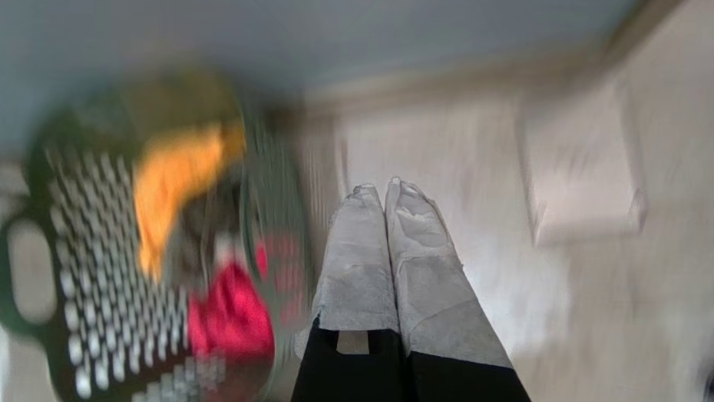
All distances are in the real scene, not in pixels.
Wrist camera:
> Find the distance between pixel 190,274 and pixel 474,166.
Roughly 47.3 cm in a straight line.
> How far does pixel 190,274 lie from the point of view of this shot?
About 70.0 cm from the camera.
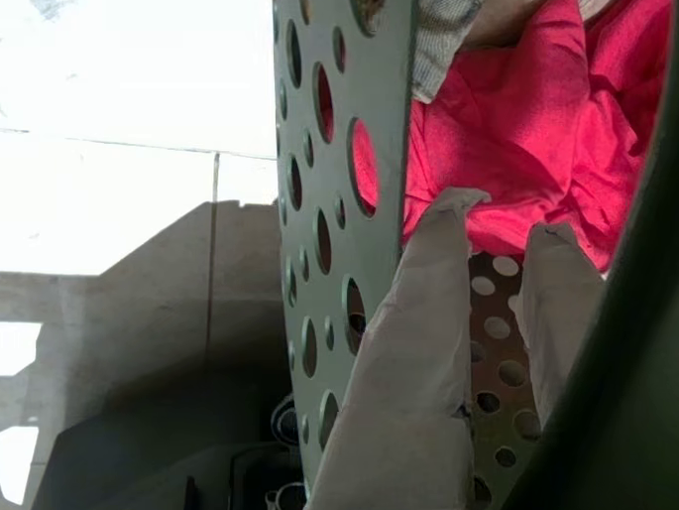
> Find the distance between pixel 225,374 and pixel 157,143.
Roughly 21.4 cm in a straight line.
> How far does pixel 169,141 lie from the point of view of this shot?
About 43.9 cm from the camera.
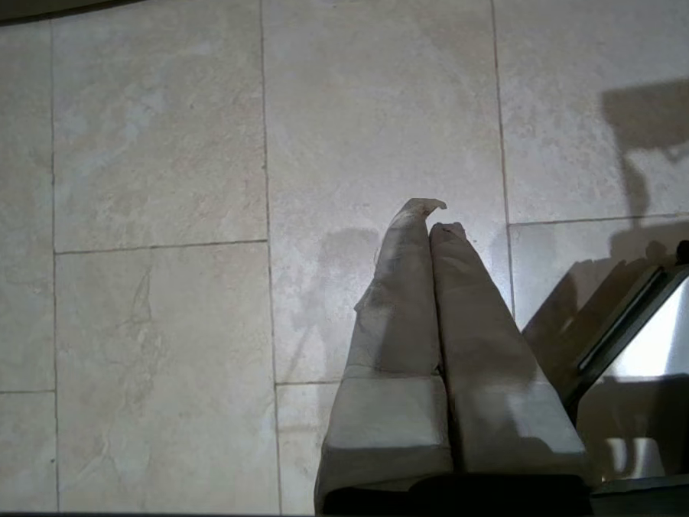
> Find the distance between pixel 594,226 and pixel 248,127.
Roughly 51.2 cm in a straight line.
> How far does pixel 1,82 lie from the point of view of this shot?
About 82.3 cm from the camera.
